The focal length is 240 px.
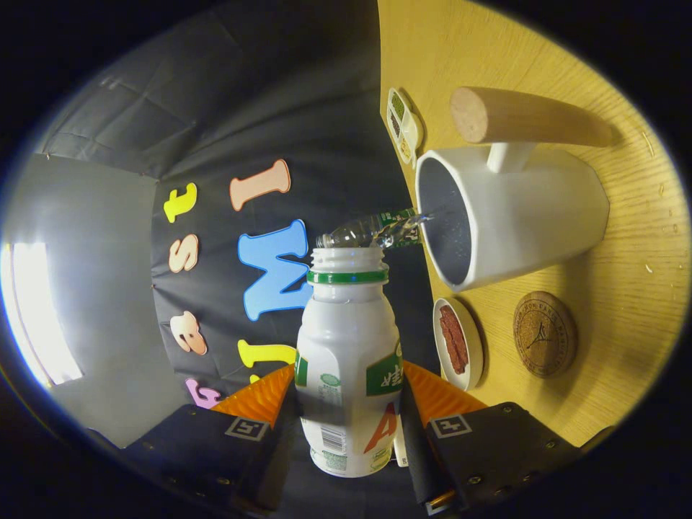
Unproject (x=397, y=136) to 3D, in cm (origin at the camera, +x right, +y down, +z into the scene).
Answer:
(12.2, -34.5, 49.5)

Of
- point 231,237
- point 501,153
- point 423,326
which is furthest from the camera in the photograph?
point 231,237

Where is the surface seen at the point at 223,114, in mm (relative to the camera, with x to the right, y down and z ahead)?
(-625, -843, 851)

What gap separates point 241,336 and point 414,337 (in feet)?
2.044

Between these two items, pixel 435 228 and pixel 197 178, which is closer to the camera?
pixel 435 228

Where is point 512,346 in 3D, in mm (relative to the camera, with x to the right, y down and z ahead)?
(177, 104, 189)

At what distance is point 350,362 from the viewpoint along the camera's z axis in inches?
3.65

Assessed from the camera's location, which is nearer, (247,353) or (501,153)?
(501,153)

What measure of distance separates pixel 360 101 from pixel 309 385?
3.364ft

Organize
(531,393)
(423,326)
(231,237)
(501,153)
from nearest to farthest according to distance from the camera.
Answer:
1. (501,153)
2. (531,393)
3. (423,326)
4. (231,237)

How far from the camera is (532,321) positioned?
151 millimetres

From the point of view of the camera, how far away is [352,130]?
2.471ft

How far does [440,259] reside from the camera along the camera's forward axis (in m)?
0.133

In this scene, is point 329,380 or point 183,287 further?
point 183,287

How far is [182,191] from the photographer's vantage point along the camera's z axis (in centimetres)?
88.7

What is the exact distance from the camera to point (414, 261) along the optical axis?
0.702 meters

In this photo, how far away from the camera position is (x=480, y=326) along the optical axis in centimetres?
28.9

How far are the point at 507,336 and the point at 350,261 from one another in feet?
0.734

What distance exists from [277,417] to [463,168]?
0.452 ft

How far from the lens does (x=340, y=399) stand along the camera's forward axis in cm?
9.0

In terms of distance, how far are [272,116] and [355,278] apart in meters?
1.051

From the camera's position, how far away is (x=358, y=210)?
2.446 feet

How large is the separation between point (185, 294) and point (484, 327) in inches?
41.83
